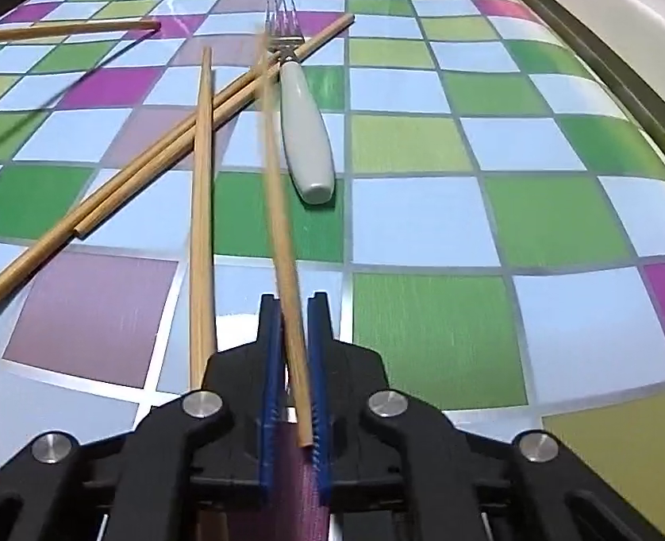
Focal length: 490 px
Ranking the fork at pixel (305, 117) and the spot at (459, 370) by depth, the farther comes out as the fork at pixel (305, 117).
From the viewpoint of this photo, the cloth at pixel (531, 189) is 0.174 metres away.
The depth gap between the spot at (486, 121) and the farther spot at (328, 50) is 0.052 metres.
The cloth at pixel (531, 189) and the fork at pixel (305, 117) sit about 0.094 metres from each other.
